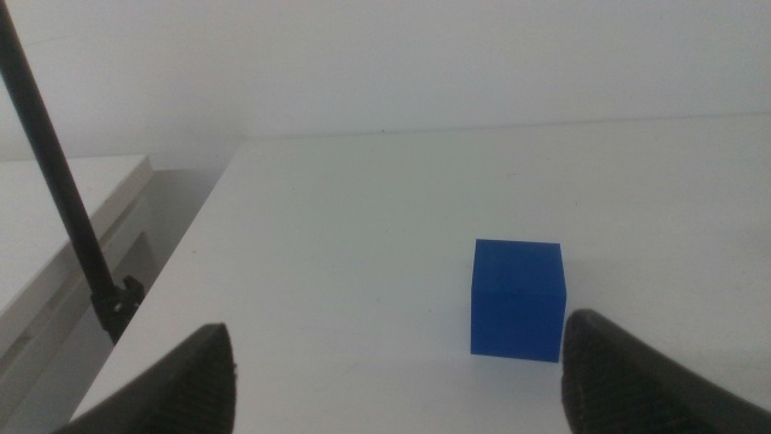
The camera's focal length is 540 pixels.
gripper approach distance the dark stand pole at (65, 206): 29.6 centimetres
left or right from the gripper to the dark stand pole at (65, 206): Left
